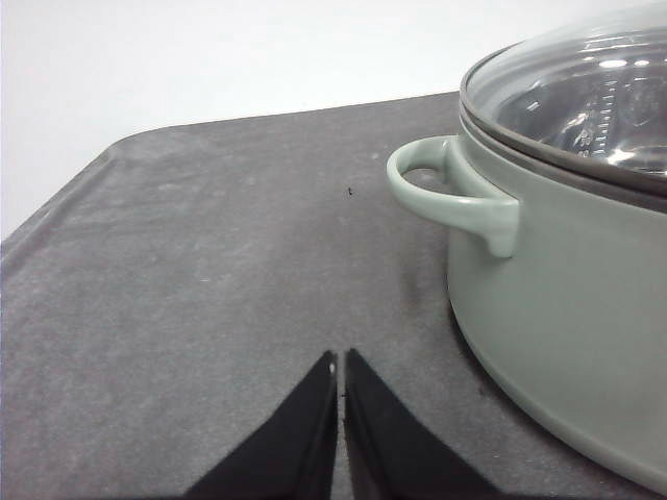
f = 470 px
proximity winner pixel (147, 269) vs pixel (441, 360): pixel (441, 360)
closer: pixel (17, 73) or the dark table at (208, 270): the dark table at (208, 270)
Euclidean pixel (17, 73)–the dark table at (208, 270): 57.4 cm
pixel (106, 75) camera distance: 71.3 cm
